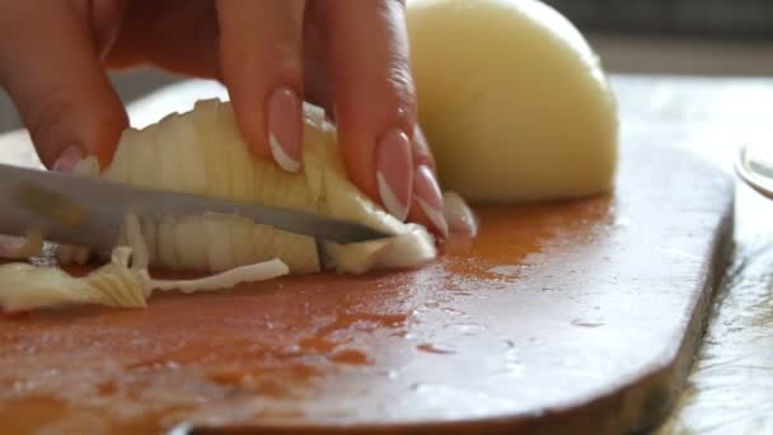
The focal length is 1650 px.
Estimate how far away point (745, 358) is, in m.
0.292
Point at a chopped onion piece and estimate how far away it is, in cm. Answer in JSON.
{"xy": [225, 277], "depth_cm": 30.4}
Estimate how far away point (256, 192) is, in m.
0.315
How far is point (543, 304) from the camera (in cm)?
29.5
